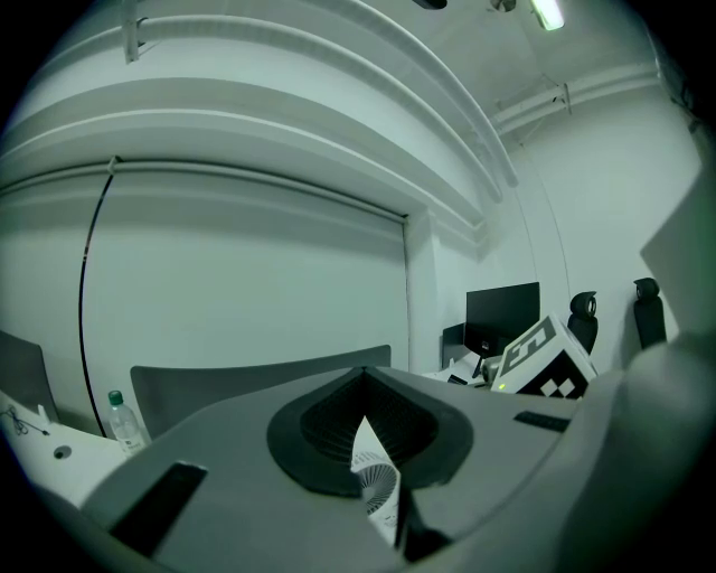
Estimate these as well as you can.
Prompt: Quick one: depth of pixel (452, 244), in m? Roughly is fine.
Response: 1.22 metres

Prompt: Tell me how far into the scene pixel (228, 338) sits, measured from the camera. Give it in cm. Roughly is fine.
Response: 54 centimetres

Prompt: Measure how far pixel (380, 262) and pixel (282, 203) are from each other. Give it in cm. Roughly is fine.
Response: 63 centimetres

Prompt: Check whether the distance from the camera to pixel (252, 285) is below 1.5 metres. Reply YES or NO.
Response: YES

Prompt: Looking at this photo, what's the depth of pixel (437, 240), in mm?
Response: 1038 millimetres

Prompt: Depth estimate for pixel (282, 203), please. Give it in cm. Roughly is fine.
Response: 72 centimetres

